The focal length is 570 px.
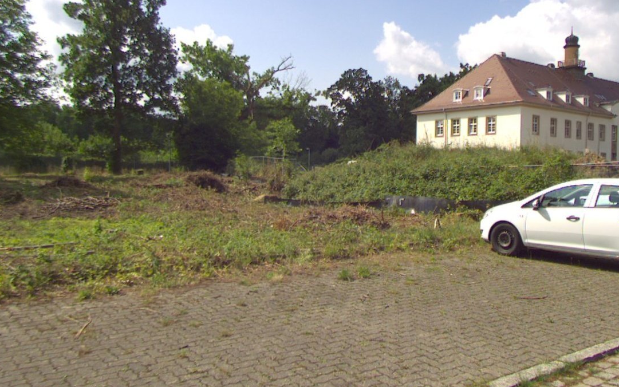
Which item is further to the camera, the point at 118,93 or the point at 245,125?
the point at 245,125

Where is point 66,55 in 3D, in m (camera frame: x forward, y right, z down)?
(57.34, -24.60, -13.44)

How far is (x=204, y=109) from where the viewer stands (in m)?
55.1

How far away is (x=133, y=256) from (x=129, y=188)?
24510 mm

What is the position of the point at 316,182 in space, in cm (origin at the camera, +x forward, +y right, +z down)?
(2923, 39, -56)

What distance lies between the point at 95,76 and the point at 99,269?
4782cm

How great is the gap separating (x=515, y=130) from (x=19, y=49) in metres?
50.6

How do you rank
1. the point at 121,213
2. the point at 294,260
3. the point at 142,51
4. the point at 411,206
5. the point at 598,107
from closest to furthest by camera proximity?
the point at 294,260
the point at 121,213
the point at 411,206
the point at 142,51
the point at 598,107

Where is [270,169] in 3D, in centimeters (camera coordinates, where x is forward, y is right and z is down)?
(4222, -288, -175)

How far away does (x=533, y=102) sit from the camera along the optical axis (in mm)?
63954

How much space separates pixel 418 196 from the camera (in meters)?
21.6

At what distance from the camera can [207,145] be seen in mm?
57412

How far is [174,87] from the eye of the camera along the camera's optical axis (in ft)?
194

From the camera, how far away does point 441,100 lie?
7427 centimetres

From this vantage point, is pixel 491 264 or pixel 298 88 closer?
pixel 491 264

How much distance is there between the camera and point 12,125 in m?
42.0

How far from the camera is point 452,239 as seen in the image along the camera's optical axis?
37.9 ft

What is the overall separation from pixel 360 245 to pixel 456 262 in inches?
65.3

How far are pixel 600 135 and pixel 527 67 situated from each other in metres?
12.8

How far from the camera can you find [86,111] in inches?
2161

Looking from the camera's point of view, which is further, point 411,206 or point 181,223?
point 411,206

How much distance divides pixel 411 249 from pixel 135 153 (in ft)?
193

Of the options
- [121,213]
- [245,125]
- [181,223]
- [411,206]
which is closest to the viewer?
[181,223]
